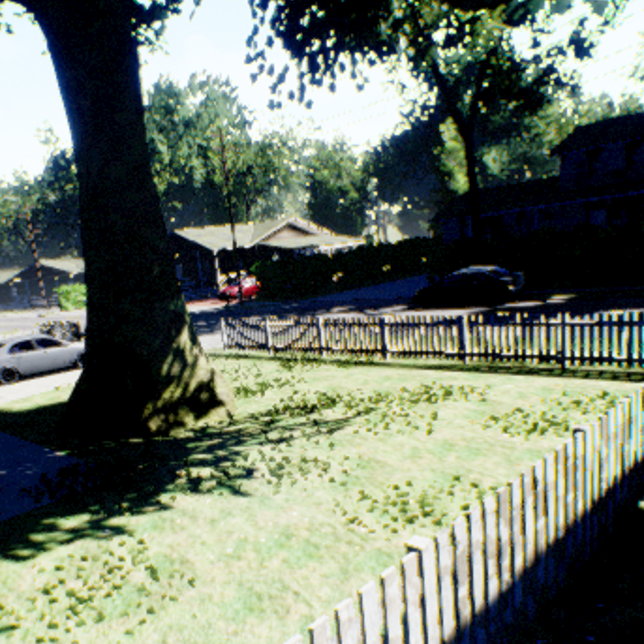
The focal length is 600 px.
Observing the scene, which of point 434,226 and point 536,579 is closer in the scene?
point 536,579

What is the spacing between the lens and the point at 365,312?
31.4 meters

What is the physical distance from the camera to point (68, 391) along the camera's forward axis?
18.6 metres

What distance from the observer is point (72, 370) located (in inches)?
900

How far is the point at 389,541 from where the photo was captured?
282 inches

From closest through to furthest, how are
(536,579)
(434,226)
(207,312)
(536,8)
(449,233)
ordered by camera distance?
(536,579), (536,8), (207,312), (449,233), (434,226)

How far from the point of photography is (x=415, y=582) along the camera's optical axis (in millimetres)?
3977

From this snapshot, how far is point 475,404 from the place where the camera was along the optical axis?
12.8 m

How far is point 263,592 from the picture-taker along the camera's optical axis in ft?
20.3

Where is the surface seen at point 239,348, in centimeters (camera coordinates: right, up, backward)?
(-325, -107, -2291)

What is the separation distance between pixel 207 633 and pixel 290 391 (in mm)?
10183

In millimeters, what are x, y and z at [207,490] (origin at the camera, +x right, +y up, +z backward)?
(-1814, -2676, -9070)

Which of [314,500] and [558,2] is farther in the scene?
[558,2]

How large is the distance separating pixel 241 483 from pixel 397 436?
3267 mm

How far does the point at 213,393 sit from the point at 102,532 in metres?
5.73

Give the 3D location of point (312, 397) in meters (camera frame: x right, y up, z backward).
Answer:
(-0.28, -1.89, -14.76)

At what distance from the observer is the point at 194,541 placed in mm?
7469

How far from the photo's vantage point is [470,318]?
54.8 feet

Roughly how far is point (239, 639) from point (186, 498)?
12.5 ft

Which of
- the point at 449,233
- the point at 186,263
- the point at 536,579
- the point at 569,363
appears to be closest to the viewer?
the point at 536,579

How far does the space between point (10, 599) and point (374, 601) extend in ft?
16.4

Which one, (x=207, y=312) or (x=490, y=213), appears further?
(x=490, y=213)

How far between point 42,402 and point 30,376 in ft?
20.1
